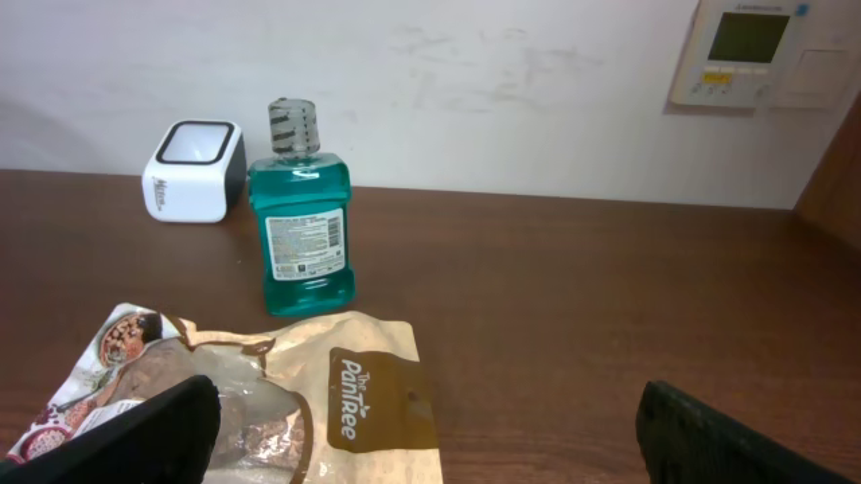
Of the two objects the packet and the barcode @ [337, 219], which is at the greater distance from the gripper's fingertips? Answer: The barcode
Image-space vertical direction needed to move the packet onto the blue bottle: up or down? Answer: Up
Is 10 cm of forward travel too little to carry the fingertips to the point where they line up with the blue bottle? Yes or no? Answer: Yes
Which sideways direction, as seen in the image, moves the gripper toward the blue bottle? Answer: Left
